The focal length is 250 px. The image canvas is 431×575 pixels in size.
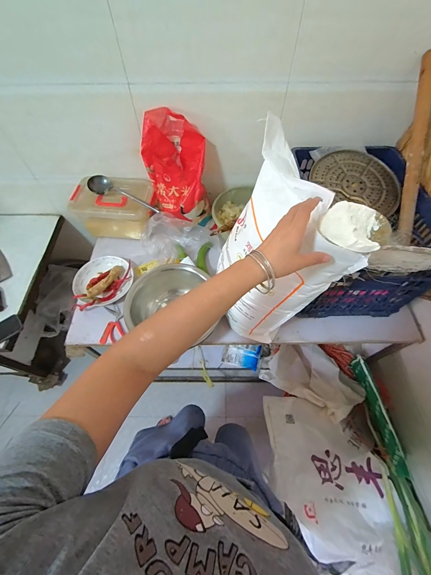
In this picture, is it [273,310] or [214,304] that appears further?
[273,310]

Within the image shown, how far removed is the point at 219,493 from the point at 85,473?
151 mm

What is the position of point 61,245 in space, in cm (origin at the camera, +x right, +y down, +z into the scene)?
(-76.9, -20.8, 126.0)

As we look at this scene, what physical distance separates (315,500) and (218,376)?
0.781 m

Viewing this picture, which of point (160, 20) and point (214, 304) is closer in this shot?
point (214, 304)

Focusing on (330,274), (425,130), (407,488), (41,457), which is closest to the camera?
(41,457)

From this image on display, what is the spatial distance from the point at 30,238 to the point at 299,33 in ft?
3.773

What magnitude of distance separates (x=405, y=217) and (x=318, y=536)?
3.119ft

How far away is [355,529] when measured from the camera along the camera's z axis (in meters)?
0.751

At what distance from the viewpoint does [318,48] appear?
0.671m

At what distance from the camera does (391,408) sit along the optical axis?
94.7cm

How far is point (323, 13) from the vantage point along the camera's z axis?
618mm

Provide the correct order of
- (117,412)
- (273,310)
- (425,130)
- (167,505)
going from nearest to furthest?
1. (167,505)
2. (117,412)
3. (273,310)
4. (425,130)

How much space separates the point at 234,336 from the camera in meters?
0.787

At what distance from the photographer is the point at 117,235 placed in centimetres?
106.0

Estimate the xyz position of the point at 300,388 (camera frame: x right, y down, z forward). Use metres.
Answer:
(0.320, 0.378, 0.949)

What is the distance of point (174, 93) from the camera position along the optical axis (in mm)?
778

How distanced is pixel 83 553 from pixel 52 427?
3.89 inches

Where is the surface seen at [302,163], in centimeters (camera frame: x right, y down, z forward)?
(30.2, -43.0, 87.3)

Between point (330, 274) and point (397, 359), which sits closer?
point (330, 274)

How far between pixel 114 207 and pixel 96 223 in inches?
5.53

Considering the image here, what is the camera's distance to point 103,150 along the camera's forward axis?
105.3cm

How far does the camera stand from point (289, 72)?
705mm
